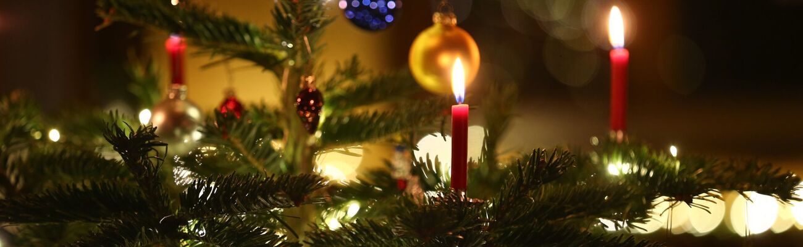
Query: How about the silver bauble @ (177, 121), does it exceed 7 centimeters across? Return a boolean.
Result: False
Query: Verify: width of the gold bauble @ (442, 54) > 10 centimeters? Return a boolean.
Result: False
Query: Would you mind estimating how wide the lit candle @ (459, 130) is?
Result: 1.0 centimeters
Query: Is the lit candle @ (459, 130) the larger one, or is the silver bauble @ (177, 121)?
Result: The lit candle
